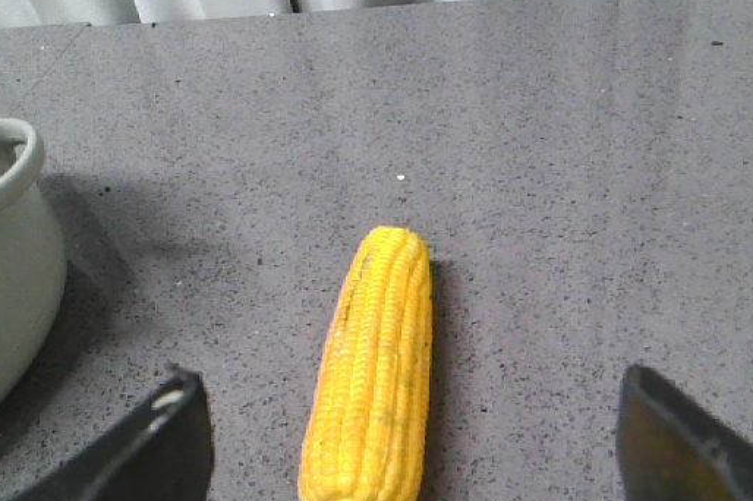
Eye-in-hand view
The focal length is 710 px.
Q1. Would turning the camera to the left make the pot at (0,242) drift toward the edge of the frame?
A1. no

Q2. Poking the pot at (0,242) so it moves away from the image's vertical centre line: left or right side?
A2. right

